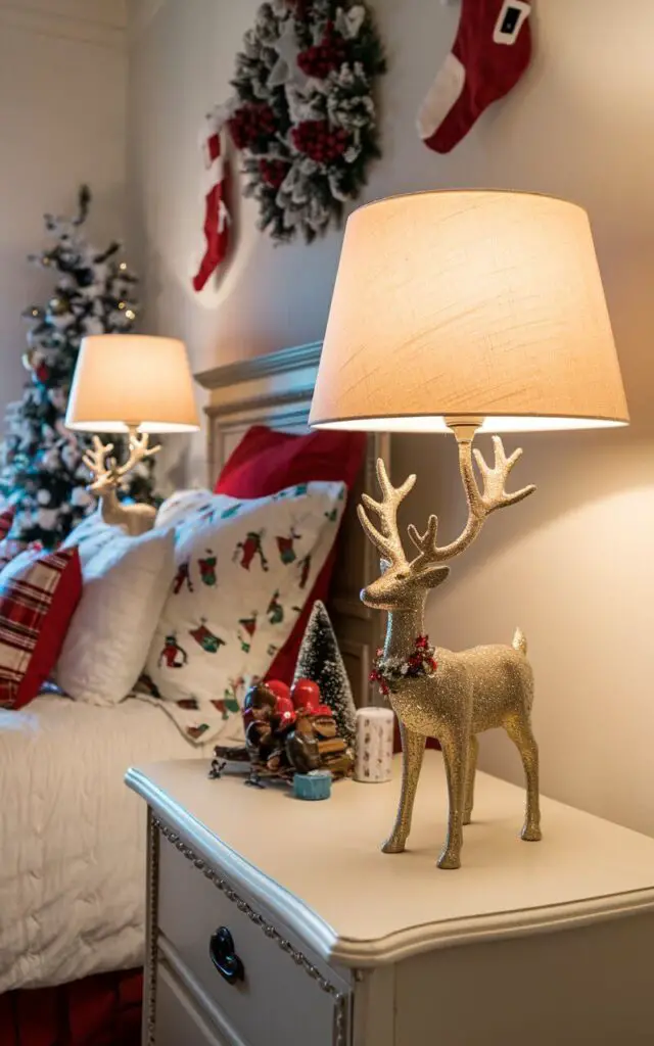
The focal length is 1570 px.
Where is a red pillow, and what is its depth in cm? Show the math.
Pixel: (284, 471)
Opposite edges: (290, 682), (292, 435)
Size in the image = sqrt((292 - 290)^2 + (682 - 435)^2) = 247 px
Real size ≈ 40.7 cm
Distance = focal length * real size / size in the image = 1570 * 40.7 / 247 = 258.7 cm
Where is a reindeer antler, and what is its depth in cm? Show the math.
Pixel: (474, 504)
Opposite edges: (417, 570), (517, 449)
Size in the image = sqrt((517 - 417)^2 + (570 - 449)^2) = 157 px
Real size ≈ 17.3 cm
Distance = focal length * real size / size in the image = 1570 * 17.3 / 157 = 173.0 cm
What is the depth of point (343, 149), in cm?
256.1
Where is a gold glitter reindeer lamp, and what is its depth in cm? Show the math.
Pixel: (462, 374)
Opposite edges: (440, 865), (472, 190)
Size in the image = sqrt((472 - 440)^2 + (865 - 190)^2) = 676 px
Real size ≈ 71.2 cm
Distance = focal length * real size / size in the image = 1570 * 71.2 / 676 = 165.4 cm
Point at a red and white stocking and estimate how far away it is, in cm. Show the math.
Pixel: (214, 201)
Opposite edges: (201, 289), (218, 115)
Size in the image = sqrt((218 - 201)^2 + (289 - 115)^2) = 175 px
Real size ≈ 36.0 cm
Distance = focal length * real size / size in the image = 1570 * 36.0 / 175 = 323.0 cm
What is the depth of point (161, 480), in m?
3.784
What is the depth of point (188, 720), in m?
2.378
